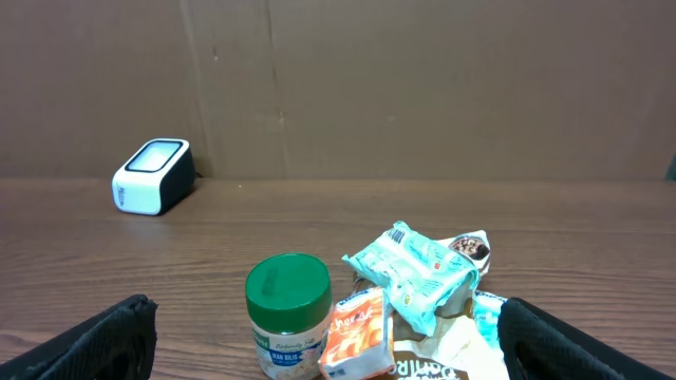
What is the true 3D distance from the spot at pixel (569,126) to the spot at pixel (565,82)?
0.072 m.

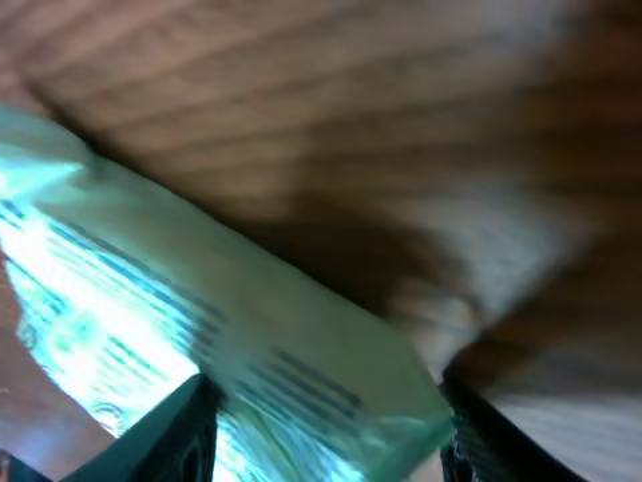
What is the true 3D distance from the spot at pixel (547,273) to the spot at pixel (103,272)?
0.090 m.

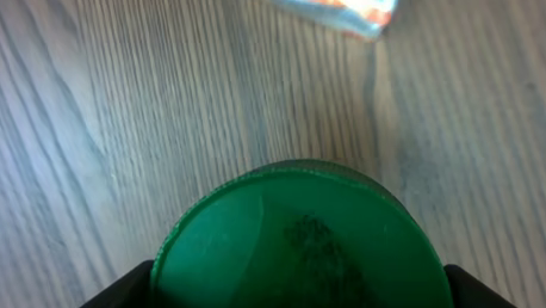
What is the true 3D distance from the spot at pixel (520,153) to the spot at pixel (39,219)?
0.272 m.

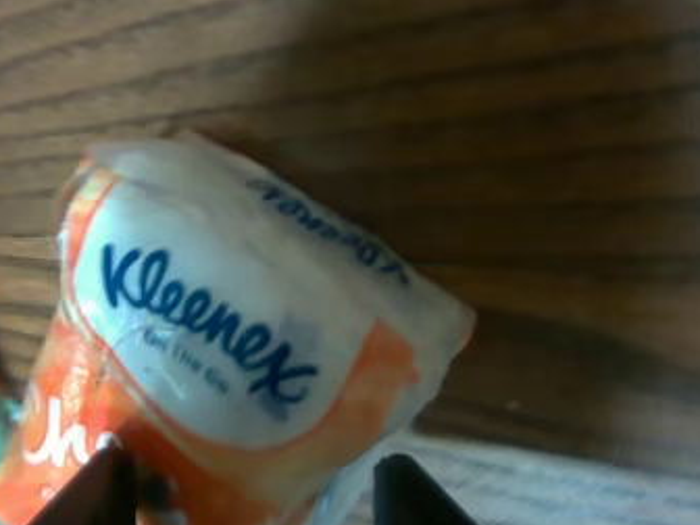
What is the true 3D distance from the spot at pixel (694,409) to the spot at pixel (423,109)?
0.053 m.

